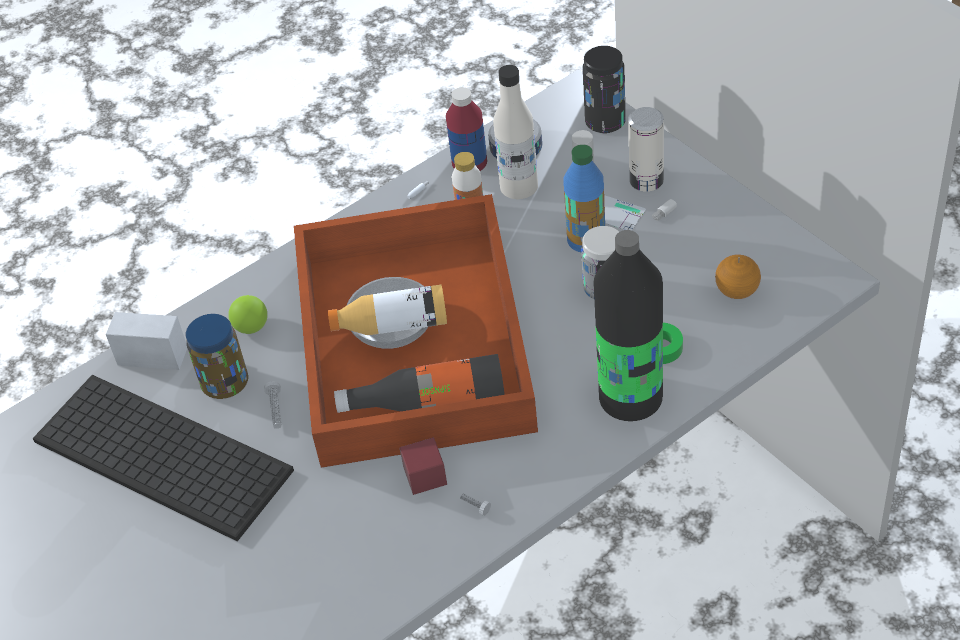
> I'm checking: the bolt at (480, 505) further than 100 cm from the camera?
Yes
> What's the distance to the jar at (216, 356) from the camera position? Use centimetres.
222
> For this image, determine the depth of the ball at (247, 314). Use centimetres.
233
